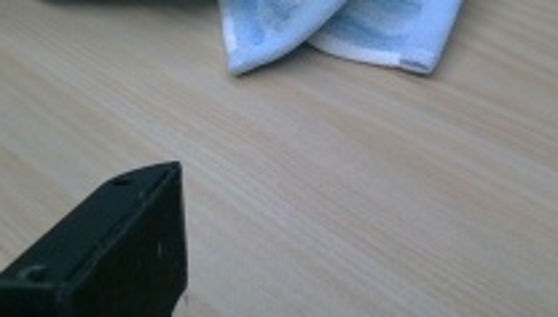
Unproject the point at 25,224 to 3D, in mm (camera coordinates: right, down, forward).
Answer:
(-74, 19, 183)

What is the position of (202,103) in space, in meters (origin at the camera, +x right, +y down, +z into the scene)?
(-0.026, -0.020, 0.214)

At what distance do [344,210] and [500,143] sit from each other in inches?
2.39

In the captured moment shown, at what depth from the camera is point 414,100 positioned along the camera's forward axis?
20.8 centimetres

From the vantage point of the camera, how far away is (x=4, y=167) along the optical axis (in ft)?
0.652

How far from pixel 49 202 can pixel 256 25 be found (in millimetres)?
97

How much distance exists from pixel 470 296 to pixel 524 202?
1.56 inches

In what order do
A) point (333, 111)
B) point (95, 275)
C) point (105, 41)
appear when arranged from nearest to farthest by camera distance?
point (95, 275), point (333, 111), point (105, 41)

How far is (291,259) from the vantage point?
0.168 metres

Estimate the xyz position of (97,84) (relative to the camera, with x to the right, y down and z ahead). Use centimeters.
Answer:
(-6.5, -2.7, 22.3)

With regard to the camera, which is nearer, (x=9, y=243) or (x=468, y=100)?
(x=9, y=243)

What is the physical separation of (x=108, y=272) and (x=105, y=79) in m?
0.162

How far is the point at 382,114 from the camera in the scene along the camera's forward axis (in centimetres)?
20.5

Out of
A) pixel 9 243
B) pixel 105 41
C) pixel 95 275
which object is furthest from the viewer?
pixel 105 41

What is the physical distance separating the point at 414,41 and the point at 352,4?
2.9cm

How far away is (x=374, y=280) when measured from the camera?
0.161 m

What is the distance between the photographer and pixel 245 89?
0.714ft

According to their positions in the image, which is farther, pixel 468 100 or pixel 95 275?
pixel 468 100

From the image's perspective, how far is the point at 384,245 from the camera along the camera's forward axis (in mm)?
169

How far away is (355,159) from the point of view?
192mm

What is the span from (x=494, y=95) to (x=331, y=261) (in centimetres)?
9.4

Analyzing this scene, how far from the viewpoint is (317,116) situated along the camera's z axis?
20.6 cm

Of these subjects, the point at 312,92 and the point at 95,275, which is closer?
the point at 95,275
